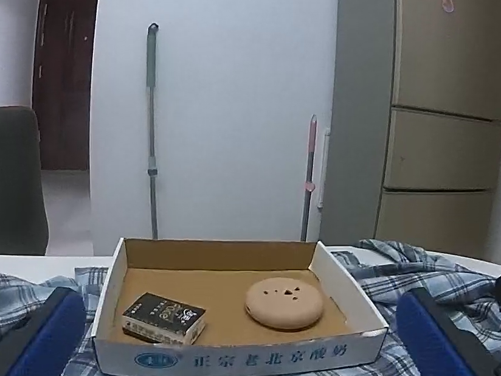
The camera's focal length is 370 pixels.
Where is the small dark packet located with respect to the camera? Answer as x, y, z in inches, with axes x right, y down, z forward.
-2.6, 4.7, 12.1
